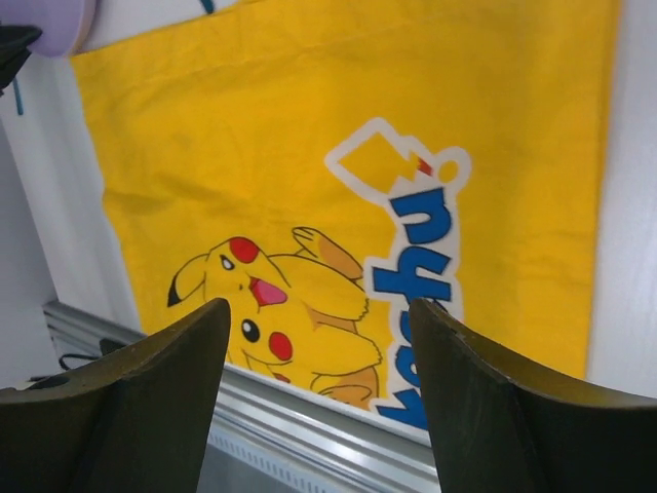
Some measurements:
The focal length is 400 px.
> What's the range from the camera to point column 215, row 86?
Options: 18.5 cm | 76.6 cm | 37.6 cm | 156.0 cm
37.6 cm
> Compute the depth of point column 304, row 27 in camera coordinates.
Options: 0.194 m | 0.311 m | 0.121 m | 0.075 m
0.311 m
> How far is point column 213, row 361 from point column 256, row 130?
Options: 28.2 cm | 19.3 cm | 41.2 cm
28.2 cm
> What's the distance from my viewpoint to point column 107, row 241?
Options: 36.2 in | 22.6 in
22.6 in
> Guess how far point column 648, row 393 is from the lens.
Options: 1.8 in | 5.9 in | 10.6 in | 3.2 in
10.6 in
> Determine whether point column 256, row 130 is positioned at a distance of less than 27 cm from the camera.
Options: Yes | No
No
